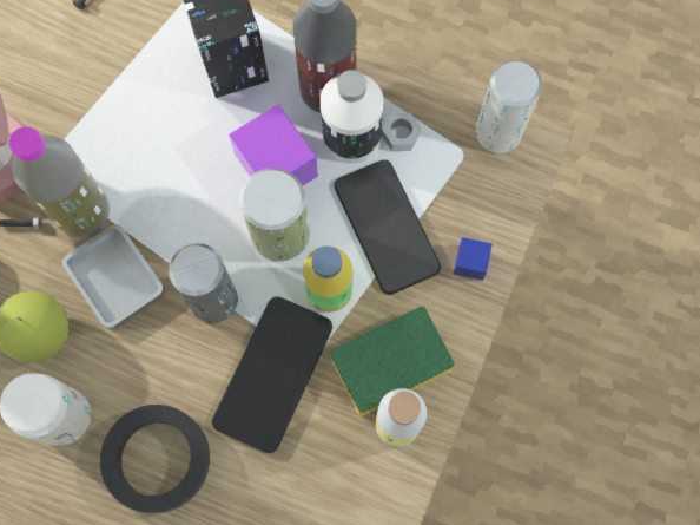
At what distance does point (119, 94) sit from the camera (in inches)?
45.10

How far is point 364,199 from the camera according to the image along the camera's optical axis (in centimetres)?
110.1

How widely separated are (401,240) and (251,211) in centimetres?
19.2

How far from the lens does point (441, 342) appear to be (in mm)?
1028

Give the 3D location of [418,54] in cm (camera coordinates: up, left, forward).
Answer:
(39.6, -13.2, 187.6)

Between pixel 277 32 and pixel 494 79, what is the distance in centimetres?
29.7

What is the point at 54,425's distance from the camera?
3.108 feet

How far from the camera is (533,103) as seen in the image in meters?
1.01

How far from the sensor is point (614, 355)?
1718 mm

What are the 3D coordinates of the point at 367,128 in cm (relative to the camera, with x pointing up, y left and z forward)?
(14.2, -1.8, 103.4)

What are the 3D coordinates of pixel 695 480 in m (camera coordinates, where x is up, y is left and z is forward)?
(-0.370, -0.587, 1.660)

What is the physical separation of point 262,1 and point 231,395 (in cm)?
108.1

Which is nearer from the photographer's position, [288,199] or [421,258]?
[288,199]

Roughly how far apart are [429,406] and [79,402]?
1.193 feet

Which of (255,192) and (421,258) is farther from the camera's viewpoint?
(421,258)

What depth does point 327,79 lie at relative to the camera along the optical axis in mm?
1053

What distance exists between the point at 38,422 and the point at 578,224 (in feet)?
3.71

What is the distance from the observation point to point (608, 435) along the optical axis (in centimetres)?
168.0

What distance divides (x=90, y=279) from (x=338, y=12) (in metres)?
0.40

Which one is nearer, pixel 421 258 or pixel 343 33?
pixel 343 33

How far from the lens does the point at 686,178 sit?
5.928ft
